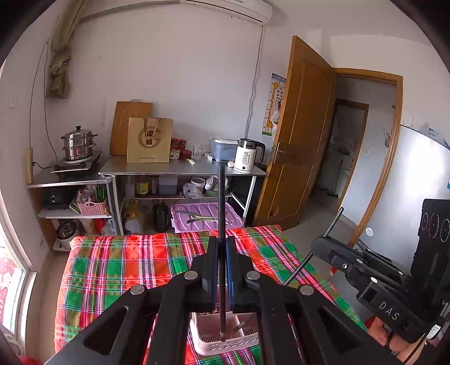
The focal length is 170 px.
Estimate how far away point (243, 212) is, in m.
1.473
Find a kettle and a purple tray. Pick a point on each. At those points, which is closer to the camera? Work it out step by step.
Kettle: at (246, 154), depth ≈ 119.0 cm
Purple tray: at (207, 209), depth ≈ 145.0 cm
Depths: 119.0 < 145.0
Closer: kettle
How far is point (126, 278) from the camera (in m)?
0.359
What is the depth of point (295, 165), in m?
1.482
